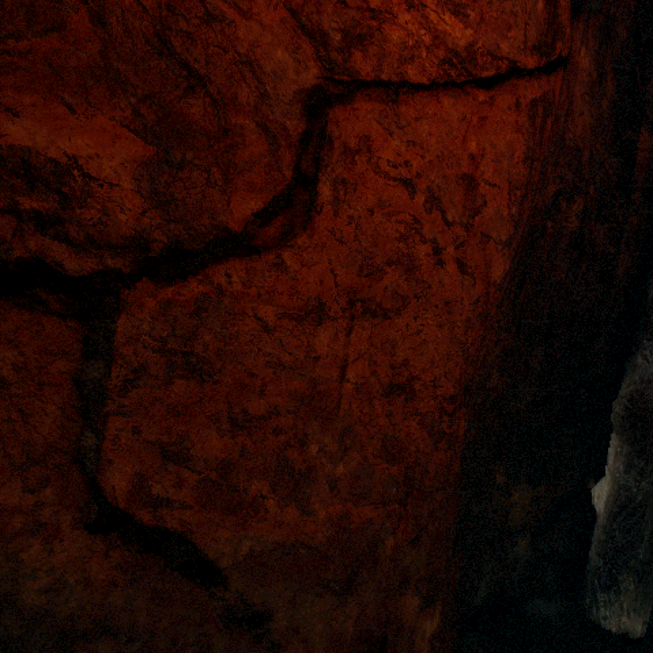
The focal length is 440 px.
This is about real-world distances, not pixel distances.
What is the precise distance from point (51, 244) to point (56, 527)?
679 millimetres

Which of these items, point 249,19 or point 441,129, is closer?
point 249,19

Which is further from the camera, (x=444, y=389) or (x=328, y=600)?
(x=444, y=389)

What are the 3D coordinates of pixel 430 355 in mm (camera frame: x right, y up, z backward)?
(346, -99, -1429)

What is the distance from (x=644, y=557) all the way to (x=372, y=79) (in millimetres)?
2856

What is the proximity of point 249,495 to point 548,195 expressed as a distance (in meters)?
2.10

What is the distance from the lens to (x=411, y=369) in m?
1.40

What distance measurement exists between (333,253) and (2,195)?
82 cm

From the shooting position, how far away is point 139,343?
3.68 ft

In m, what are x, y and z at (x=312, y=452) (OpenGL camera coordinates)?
(-0.04, -0.36, -1.23)

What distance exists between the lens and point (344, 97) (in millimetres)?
1268

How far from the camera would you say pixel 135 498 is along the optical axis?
3.57ft

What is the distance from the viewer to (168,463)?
1.11 meters

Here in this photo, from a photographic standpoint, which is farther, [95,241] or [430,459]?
[430,459]

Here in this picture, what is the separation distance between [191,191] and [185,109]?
197mm

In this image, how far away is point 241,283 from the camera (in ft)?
3.93

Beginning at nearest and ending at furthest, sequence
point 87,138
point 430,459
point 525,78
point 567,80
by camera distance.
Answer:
point 87,138 → point 430,459 → point 525,78 → point 567,80

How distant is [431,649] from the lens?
1218 mm

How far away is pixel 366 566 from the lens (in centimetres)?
119

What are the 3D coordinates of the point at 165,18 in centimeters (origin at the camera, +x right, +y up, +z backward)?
(-38, 73, -107)

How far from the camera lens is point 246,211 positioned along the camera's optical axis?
3.91 feet

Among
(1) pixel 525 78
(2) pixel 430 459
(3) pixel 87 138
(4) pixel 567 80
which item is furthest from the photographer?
(4) pixel 567 80

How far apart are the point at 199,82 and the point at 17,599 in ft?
4.31
